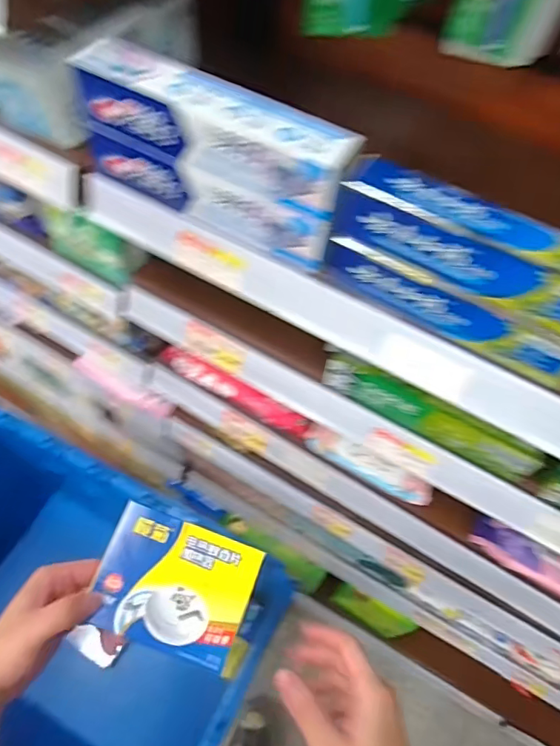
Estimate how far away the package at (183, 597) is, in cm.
43.5
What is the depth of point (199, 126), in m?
0.34
